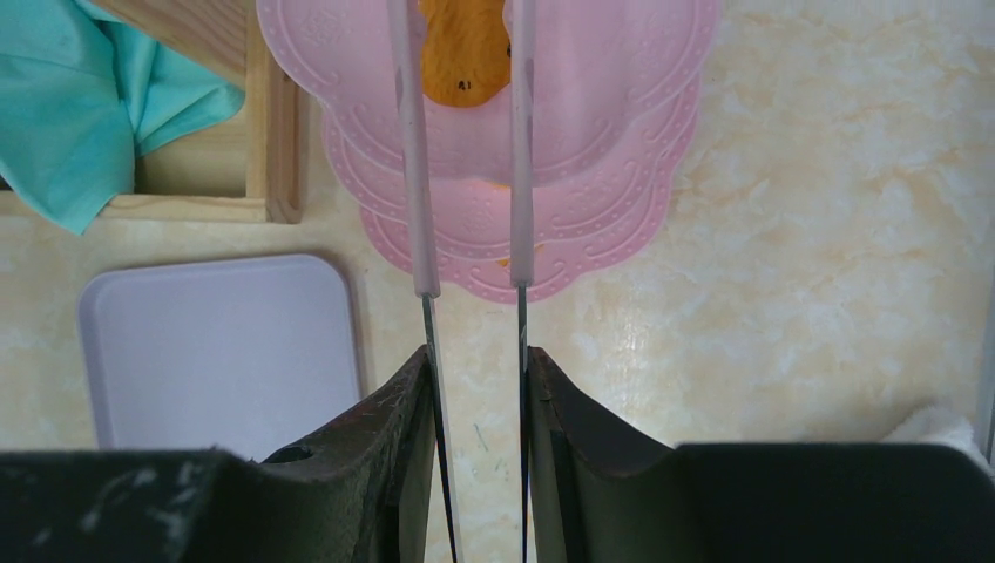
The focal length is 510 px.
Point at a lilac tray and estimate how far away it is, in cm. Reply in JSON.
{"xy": [218, 348], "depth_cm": 40.4}
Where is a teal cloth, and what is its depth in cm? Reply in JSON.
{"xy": [105, 94], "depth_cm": 35.0}
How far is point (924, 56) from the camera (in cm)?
36.0
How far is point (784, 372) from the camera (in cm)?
38.4
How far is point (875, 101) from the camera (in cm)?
36.4
